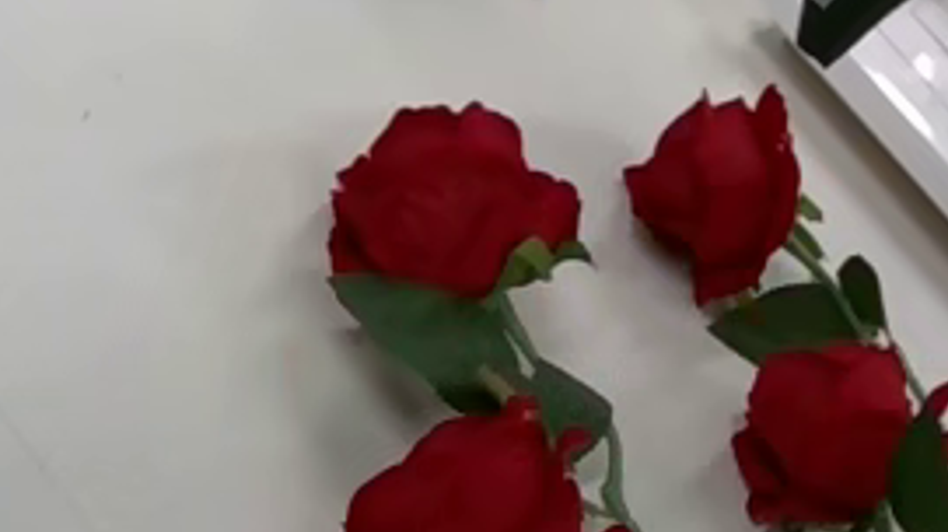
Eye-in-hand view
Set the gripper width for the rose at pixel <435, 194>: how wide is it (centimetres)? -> It's about 8.1 centimetres across.
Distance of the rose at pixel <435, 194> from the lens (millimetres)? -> Approximately 439 millimetres.
